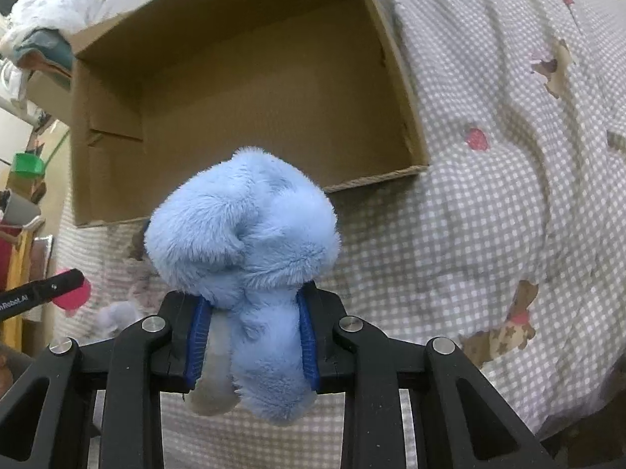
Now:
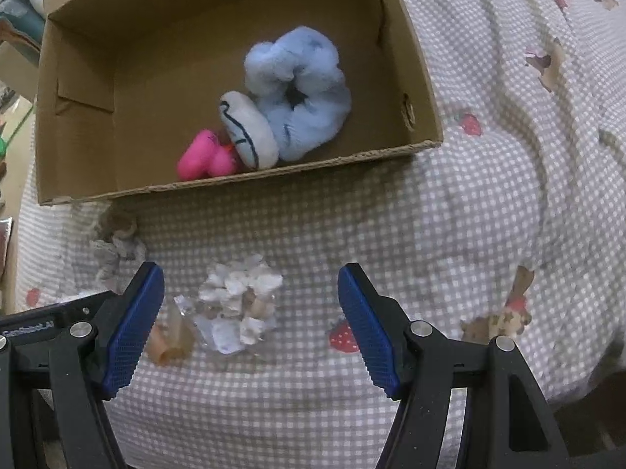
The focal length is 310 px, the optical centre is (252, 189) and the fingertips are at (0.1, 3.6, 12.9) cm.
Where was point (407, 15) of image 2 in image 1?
[403, 36]
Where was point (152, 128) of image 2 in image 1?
[180, 155]
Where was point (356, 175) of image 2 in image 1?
[361, 197]
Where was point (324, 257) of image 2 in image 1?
[331, 274]
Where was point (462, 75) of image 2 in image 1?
[468, 88]
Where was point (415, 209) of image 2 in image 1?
[415, 227]
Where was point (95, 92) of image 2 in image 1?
[125, 123]
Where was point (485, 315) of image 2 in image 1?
[486, 329]
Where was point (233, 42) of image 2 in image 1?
[252, 71]
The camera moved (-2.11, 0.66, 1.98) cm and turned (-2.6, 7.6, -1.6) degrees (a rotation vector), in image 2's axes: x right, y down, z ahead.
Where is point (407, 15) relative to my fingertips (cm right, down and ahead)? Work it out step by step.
Same point in image 1: (403, 36)
Lens distortion: too large to triangulate
Depth ≈ 12.8 cm
Right of the camera ≈ 8.1 cm
Down from the camera ≈ -9.1 cm
Offset = (right, down, depth) - fingertips = (8.1, -9.1, 12.8) - (0.1, 3.6, 12.9) = (8.0, -12.7, -0.1) cm
Would the fingertips close on that exact spot? no
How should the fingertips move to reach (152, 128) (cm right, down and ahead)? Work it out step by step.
Same point in image 1: (180, 155)
Lens distortion: too large to triangulate
Depth ≈ 28.9 cm
Right of the camera ≈ -9.8 cm
Down from the camera ≈ -5.9 cm
Offset = (right, down, depth) - fingertips = (-9.8, -5.9, 28.9) - (0.1, 3.6, 12.9) = (-9.9, -9.5, 16.0) cm
Would the fingertips close on that exact spot? no
